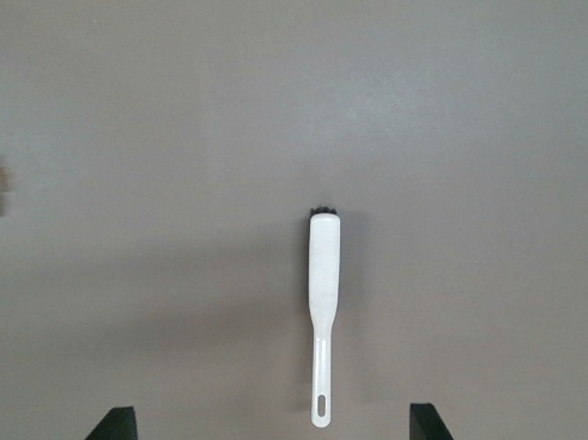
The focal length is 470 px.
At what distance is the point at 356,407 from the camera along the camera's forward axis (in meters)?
0.670

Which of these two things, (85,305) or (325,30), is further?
(85,305)

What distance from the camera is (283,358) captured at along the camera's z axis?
66.3cm

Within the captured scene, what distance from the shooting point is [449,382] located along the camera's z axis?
2.170 ft

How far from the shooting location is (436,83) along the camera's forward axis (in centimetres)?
60.6

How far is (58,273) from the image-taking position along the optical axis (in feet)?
2.142

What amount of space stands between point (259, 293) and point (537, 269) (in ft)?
1.284

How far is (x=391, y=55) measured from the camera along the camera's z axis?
60.3 cm

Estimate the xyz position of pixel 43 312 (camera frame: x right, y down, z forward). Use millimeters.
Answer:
(-358, 133, 661)

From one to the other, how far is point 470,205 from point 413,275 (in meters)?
0.123

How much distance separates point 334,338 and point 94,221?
37.3cm

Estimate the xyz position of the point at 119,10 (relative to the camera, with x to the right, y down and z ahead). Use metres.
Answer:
(-0.221, -0.266, 0.603)

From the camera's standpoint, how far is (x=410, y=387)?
66.4 centimetres

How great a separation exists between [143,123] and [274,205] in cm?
20.4

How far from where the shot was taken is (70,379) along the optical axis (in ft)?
2.209

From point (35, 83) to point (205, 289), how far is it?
352mm

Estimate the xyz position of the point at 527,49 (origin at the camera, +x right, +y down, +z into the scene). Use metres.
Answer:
(0.301, -0.220, 0.597)

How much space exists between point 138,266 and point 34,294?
0.518 feet

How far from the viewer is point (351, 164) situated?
62.2 centimetres
